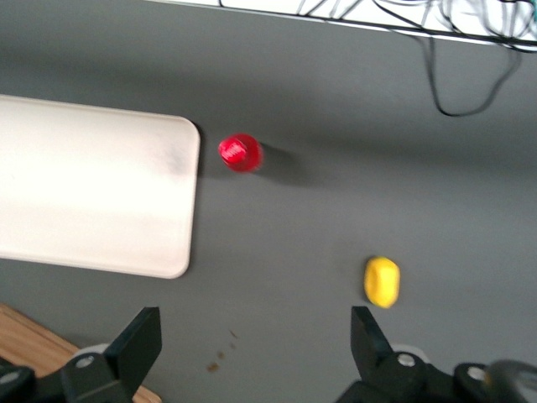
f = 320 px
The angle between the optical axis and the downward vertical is 6°.
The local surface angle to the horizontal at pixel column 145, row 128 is 1°.
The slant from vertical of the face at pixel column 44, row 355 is 2°.
